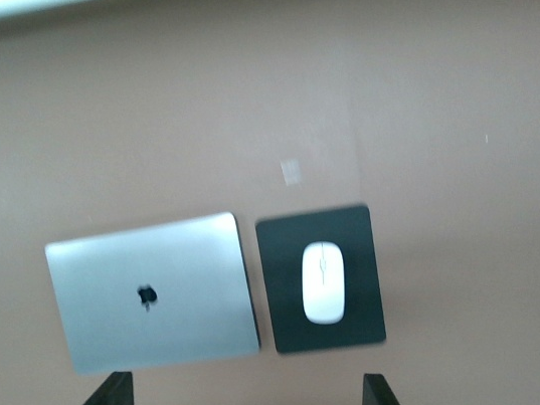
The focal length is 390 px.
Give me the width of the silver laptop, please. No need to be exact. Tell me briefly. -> Looks like 21cm.
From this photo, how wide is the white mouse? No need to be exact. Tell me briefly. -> Close to 6cm.
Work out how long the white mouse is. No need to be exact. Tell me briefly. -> 12cm end to end.
